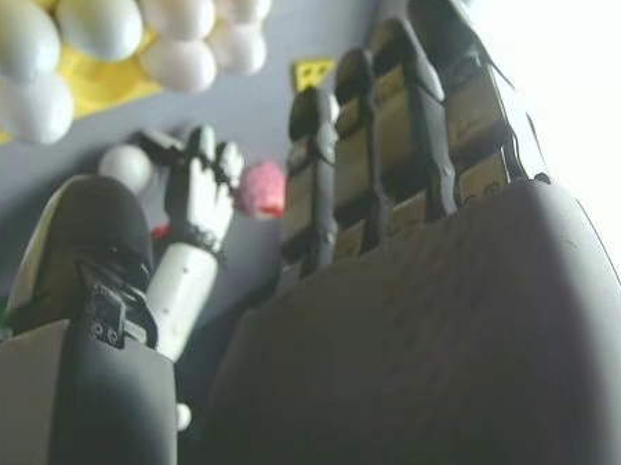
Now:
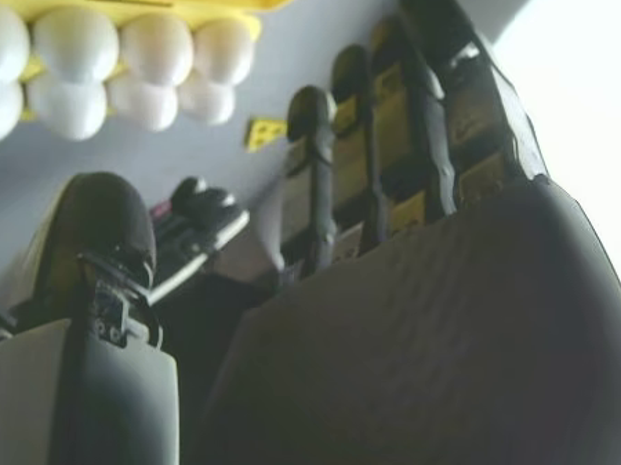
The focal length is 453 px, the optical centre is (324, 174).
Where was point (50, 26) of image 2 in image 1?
[70, 9]
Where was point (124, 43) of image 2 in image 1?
[144, 8]
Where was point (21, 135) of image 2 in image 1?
[86, 140]
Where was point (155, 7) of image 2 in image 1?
out of view
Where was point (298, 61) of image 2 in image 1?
out of view
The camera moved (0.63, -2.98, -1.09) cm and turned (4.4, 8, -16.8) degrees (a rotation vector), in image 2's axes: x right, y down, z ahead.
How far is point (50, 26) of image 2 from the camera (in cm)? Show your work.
Match in image 1: (70, 9)
Lens distortion: small
With the camera's turn undone = (70, 9) rotated by (-4.4, -8, 16.8) degrees = (49, -43)
Parallax in y = -43 - 26 = -69 px
Pixels from centre = -43 - 174 = -217 px
Depth = (focal length * move down - pixels from centre * move ahead) / parallax = (453 * (-2.98) - (-217) * (-1.09)) / (-69) = (-1349.94 - 236.53) / (-69) = -1586.47 / (-69) = 23.0 cm
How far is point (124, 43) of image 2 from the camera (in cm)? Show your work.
Match in image 1: (144, 8)
Lens distortion: small
With the camera's turn undone = (144, 8) rotated by (-4.4, -8, 16.8) degrees = (128, -18)
Parallax in y = -18 - 43 = -61 px
Pixels from centre = -18 - 174 = -192 px
Depth = (focal length * move down - pixels from centre * move ahead) / parallax = (453 * (-2.98) - (-192) * (-1.09)) / (-61) = (-1349.94 - 209.28) / (-61) = -1559.22 / (-61) = 25.6 cm
